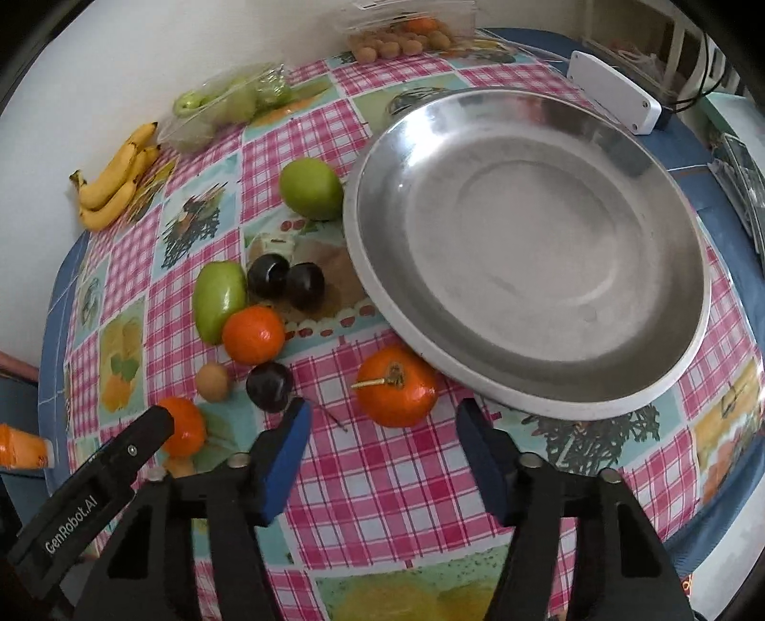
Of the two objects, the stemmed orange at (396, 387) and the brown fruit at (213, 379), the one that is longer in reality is the stemmed orange.
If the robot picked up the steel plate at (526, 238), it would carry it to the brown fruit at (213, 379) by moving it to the left in the frame.
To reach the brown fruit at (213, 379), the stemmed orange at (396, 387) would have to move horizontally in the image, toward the left.
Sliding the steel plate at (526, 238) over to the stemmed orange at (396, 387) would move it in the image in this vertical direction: down.
